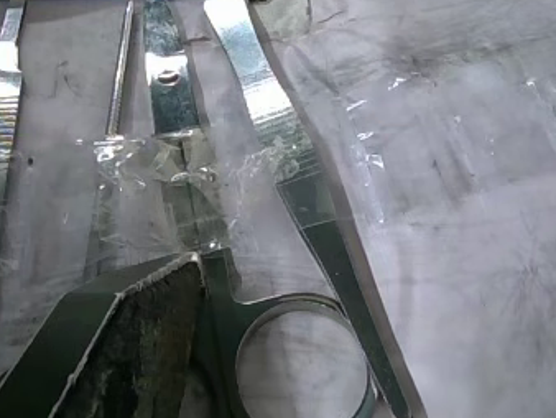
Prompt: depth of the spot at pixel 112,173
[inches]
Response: Approximately 4.7 in.

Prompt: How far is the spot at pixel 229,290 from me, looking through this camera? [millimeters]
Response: Approximately 103 mm.

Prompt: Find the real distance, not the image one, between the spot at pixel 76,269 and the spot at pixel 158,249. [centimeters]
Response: Approximately 1.3 cm.

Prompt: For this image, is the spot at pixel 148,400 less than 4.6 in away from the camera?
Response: Yes.

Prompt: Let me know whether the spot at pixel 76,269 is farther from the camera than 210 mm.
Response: No.

